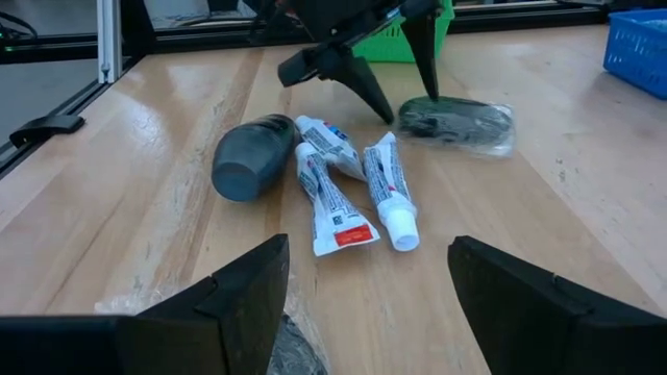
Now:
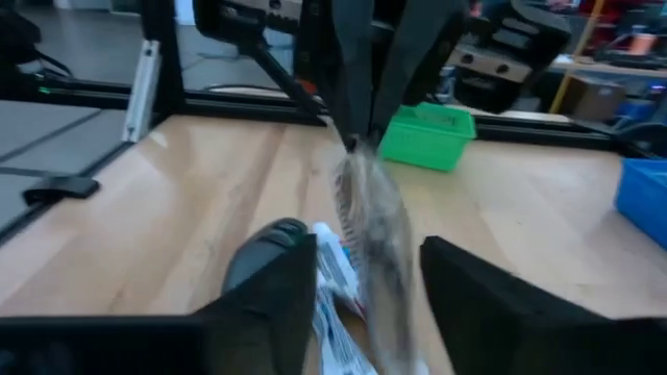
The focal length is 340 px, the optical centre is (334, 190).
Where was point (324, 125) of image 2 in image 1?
[304, 40]
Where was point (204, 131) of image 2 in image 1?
[181, 64]
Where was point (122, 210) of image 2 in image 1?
[111, 137]
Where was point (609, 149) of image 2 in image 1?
[599, 22]
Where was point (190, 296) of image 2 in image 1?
[187, 191]
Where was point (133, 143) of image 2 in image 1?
[111, 83]
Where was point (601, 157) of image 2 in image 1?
[591, 30]
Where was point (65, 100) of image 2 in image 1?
[33, 57]
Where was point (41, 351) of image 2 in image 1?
on the gripper
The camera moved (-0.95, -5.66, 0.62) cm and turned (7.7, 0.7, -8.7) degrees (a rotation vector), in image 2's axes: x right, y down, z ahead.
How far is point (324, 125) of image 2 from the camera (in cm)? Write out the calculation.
In image 1: (304, 40)
Lens distortion: small
Corrected for the turn = (304, 40) rotated by (-7.7, -0.7, 8.7) degrees = (320, 89)
Parallax in y = 89 − 125 = -36 px
Pixels from centre = 89 − 190 = -101 px
Depth = (focal length × move down − pixels from centre × move ahead) / parallax = (340 × (-5.66) − (-101) × 0.62) / (-36) = (-1924.4 − (-62.62)) / (-36) = -1861.78 / (-36) = 51.7 cm
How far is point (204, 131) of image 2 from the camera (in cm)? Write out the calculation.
In image 1: (181, 64)
Lens distortion: small
Corrected for the turn = (181, 64) rotated by (-7.7, -0.7, 8.7) degrees = (199, 92)
Parallax in y = 92 − 131 = -39 px
Pixels from centre = 92 − 190 = -98 px
Depth = (focal length × move down − pixels from centre × move ahead) / parallax = (340 × (-5.66) − (-98) × 0.62) / (-39) = (-1924.4 − (-60.76)) / (-39) = -1863.64 / (-39) = 47.8 cm
